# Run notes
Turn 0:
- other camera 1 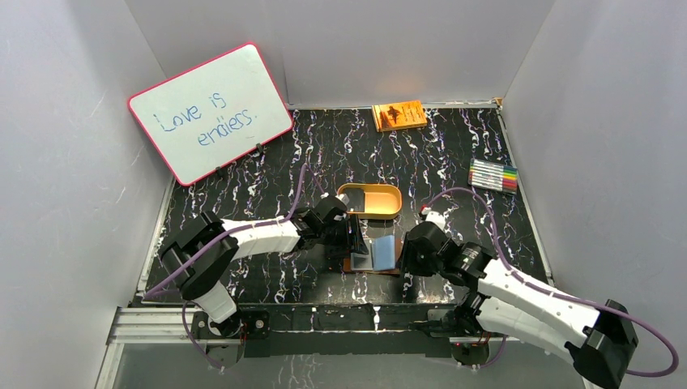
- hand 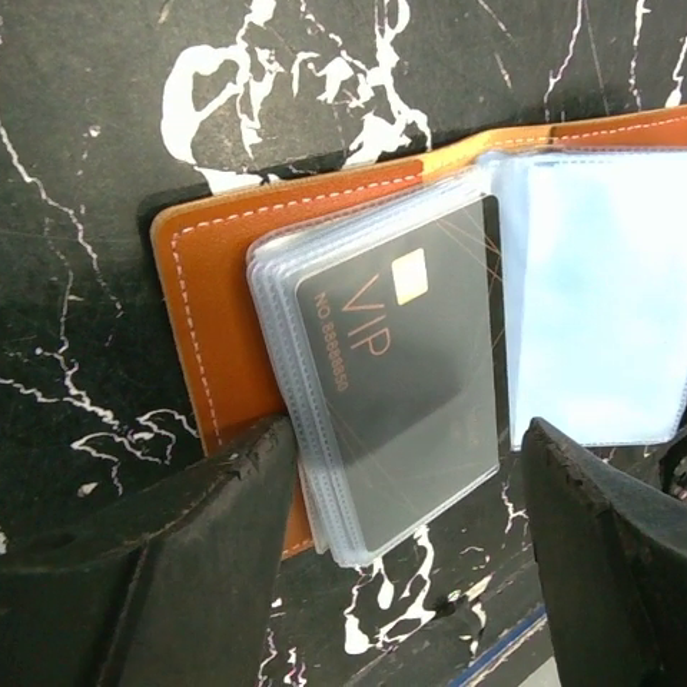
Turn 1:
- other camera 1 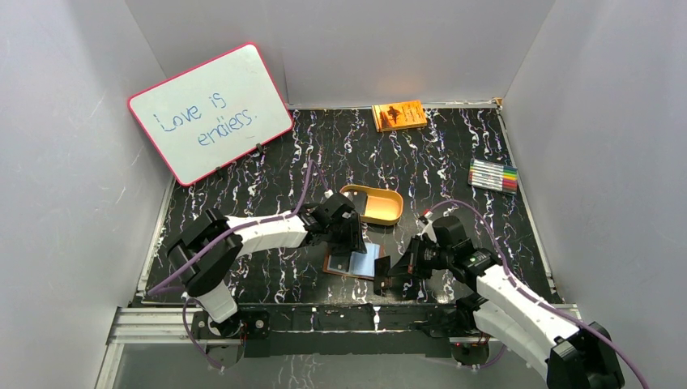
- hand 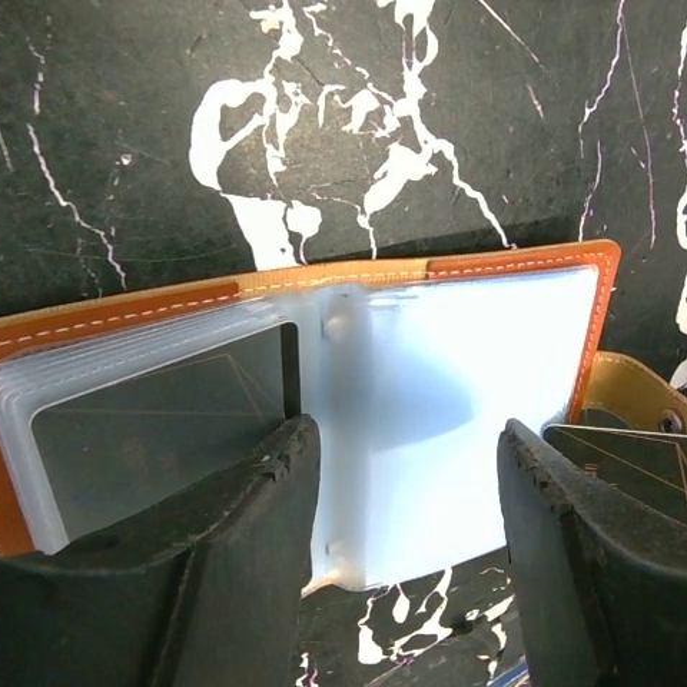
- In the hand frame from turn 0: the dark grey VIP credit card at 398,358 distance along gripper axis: 0.9 centimeters
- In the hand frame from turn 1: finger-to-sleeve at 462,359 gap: 2.1 centimeters
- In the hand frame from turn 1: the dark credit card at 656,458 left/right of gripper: Right
